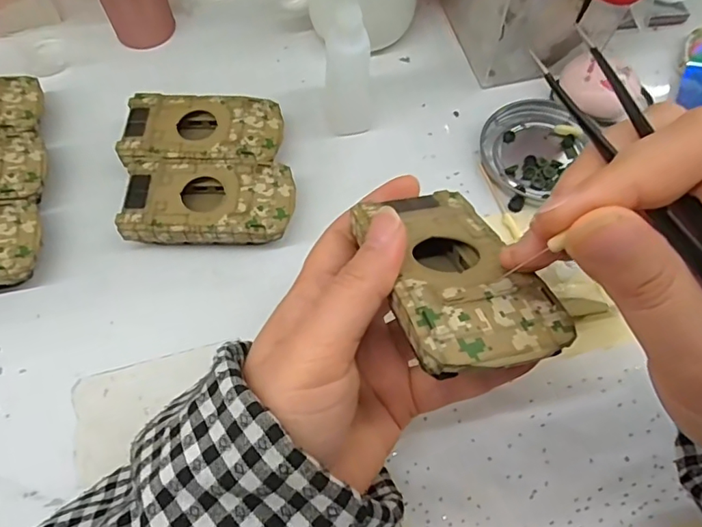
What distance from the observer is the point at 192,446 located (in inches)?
6.39

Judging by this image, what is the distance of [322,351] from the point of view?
16.6cm

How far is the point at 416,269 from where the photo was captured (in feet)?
0.604

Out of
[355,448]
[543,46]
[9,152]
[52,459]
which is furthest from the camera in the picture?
[543,46]

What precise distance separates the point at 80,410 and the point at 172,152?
15.3cm

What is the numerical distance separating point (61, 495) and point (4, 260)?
0.128m

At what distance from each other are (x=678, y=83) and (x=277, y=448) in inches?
14.41

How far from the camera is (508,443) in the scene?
0.257 m

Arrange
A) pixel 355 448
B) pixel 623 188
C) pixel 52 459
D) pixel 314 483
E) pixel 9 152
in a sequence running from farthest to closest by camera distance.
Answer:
pixel 9 152, pixel 52 459, pixel 355 448, pixel 314 483, pixel 623 188

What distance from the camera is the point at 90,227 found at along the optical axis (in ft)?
1.022

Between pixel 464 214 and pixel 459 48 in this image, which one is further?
pixel 459 48

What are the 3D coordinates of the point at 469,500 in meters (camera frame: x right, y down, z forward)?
(0.056, 0.112, 0.246)

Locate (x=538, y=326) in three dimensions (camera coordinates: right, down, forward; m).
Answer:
(0.058, 0.020, 0.162)

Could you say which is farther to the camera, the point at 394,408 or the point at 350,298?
the point at 394,408

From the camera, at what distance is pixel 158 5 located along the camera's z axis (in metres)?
0.369

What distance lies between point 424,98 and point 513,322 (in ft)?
0.772

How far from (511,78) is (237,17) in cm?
21.0

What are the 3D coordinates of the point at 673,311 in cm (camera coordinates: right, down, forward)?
(8.3, 1.2, 13.6)

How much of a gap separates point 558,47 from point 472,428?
0.839 ft

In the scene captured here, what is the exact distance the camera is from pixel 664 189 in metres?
0.129

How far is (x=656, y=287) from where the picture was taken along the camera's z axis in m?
0.134

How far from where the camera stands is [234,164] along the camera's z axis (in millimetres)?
305

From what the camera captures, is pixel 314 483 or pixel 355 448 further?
pixel 355 448
